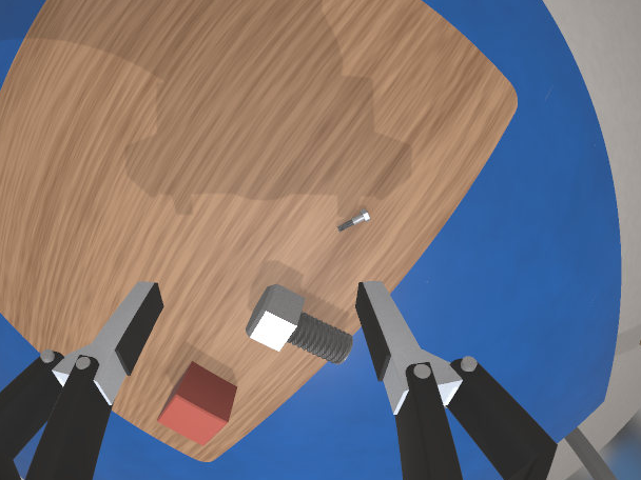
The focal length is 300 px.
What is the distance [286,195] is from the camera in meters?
0.156

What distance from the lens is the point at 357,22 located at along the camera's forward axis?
0.134 metres

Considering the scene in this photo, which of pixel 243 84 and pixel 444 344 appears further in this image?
pixel 444 344

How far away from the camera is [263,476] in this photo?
8.65 inches

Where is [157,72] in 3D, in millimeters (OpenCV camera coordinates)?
(-88, -96, 131)

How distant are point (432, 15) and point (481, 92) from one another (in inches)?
2.13

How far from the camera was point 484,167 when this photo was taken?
0.531 ft

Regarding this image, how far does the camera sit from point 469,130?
15.4cm

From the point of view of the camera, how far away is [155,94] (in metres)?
0.134

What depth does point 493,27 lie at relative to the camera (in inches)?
5.48

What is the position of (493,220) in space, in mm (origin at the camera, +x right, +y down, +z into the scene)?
(112, -12, 171)

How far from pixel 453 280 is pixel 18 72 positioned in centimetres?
34.8

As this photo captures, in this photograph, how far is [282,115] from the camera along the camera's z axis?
0.145 meters

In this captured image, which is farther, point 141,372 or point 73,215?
point 141,372

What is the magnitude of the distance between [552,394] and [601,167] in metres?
0.231

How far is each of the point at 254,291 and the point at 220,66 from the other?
12.8cm

